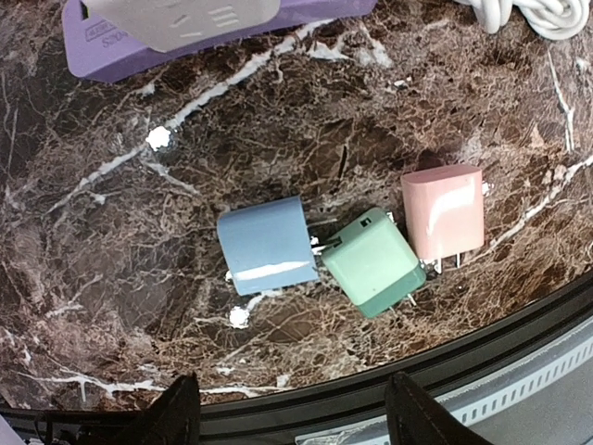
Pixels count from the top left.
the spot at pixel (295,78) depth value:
5.9 inches
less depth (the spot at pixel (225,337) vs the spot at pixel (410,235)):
the spot at pixel (410,235)
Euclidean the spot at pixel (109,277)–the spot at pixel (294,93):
6.4 inches
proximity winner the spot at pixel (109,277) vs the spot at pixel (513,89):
the spot at pixel (513,89)
